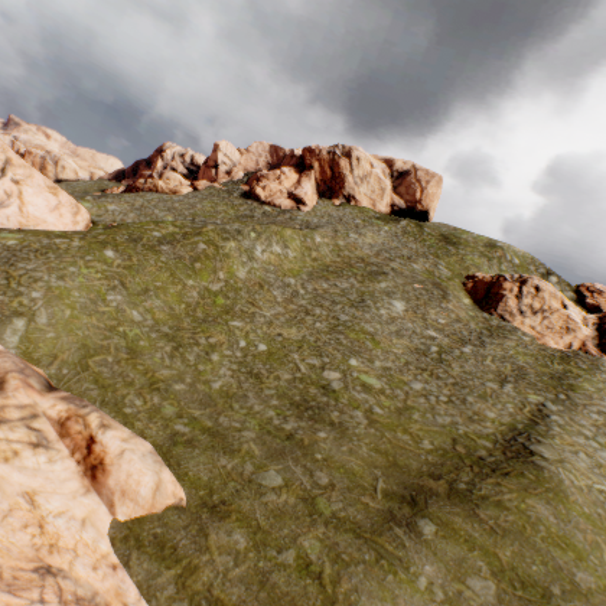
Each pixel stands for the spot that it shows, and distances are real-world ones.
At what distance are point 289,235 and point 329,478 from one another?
37.5 m

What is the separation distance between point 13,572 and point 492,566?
1612 cm

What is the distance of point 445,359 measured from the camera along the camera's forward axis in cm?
3987

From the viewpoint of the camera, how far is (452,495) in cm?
2175

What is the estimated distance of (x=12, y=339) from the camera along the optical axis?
77.7ft

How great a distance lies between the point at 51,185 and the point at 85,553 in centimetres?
3809

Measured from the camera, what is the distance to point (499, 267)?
73154mm

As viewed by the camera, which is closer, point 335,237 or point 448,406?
point 448,406

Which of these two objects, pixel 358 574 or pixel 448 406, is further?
pixel 448 406

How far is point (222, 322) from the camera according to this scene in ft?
119

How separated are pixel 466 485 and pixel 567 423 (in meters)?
13.2

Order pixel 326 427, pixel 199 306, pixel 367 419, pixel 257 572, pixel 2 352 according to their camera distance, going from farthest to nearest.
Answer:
1. pixel 199 306
2. pixel 367 419
3. pixel 326 427
4. pixel 2 352
5. pixel 257 572

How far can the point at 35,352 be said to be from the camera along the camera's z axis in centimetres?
2393

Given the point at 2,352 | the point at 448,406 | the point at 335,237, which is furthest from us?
the point at 335,237

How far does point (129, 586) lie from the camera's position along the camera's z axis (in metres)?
13.2

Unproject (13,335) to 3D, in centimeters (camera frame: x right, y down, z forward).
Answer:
(-1592, 179, 2395)

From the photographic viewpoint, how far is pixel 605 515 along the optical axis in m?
22.9

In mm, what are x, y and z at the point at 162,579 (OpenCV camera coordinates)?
(-4391, 8577, 13986)

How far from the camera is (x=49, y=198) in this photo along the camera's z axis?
41.1 meters

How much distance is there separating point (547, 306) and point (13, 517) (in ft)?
184

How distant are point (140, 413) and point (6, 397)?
737cm

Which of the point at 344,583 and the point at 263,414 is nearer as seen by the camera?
the point at 344,583

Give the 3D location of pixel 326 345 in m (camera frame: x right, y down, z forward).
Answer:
(1.77, 3.39, 37.06)
